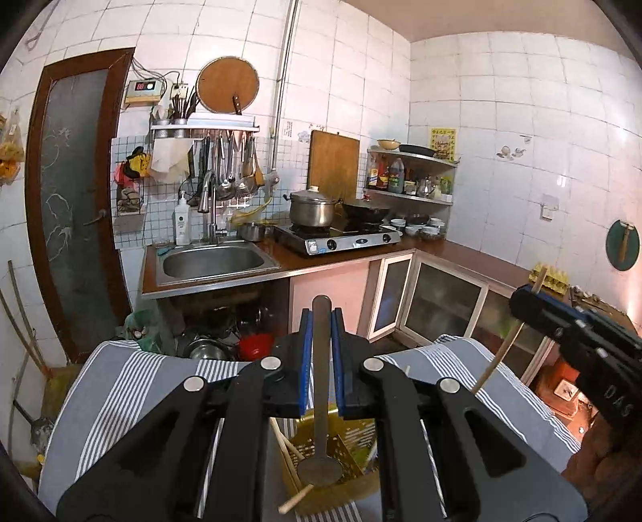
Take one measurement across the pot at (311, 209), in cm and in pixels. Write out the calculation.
True size ≈ 25.9 cm
Edge pixels: (289, 215), (337, 201)
Size in the image = √((337 - 289)² + (215 - 201)²) = 50 px
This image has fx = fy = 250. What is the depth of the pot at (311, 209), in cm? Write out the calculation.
Distance = focal length · true size / size in the image = 250 · 25.9 / 50 = 129.5 cm
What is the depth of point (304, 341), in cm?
9.2
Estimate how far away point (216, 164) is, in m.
1.14
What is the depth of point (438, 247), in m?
1.65
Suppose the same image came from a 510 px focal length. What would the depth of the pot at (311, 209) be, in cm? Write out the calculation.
Distance = focal length · true size / size in the image = 510 · 25.9 / 50 = 264.2 cm
